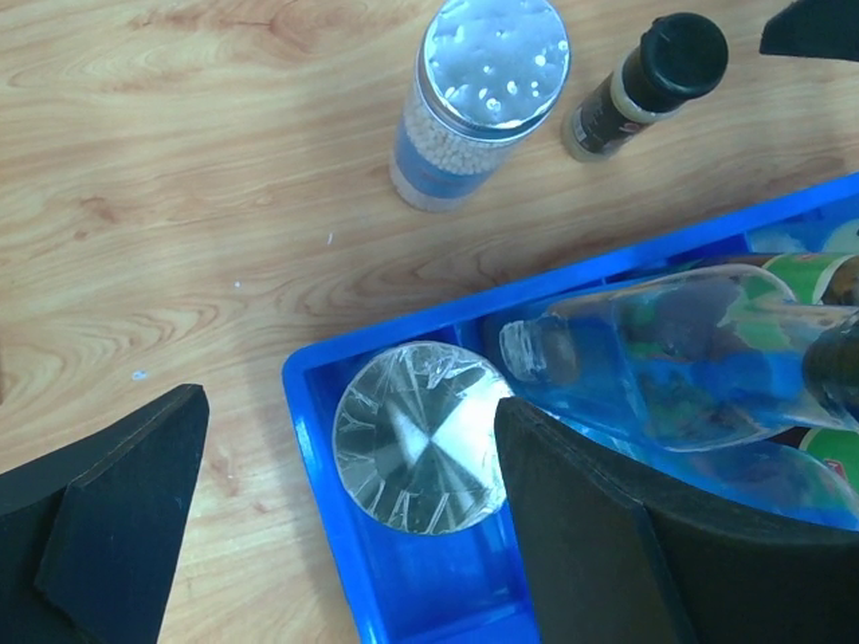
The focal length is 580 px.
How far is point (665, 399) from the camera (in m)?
0.174
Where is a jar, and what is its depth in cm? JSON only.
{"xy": [493, 59], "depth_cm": 21.6}
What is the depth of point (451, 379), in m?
0.205
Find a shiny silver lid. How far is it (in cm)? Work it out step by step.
Position in the image: (414, 423)
Edge pixels: (415, 532), (425, 342)
Apparent size = √((425 − 415)² + (532 − 342)²) = 190 px
Real size ≈ 6.7 cm
Distance from the camera = focal length × real size / apparent size = 580 × 6.7 / 190 = 20.5 cm
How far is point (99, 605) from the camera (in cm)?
8.8
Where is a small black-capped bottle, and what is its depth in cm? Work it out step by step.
Position in the image: (670, 70)
Edge pixels: (619, 67), (671, 114)
Apparent size = √((671 − 619)² + (114 − 67)²) = 70 px
Real size ≈ 3.5 cm
Distance from the camera = focal length × real size / apparent size = 580 × 3.5 / 70 = 29.0 cm
